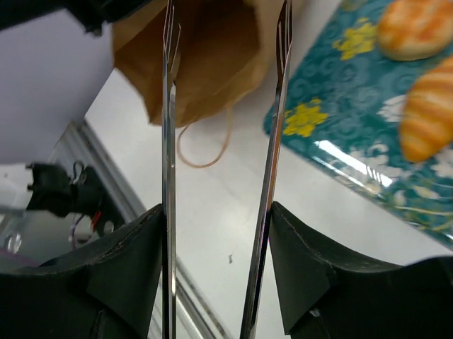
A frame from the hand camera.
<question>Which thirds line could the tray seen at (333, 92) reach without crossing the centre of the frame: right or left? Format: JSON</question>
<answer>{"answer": "right"}</answer>
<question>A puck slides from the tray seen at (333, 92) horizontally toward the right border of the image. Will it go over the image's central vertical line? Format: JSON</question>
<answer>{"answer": "no"}</answer>
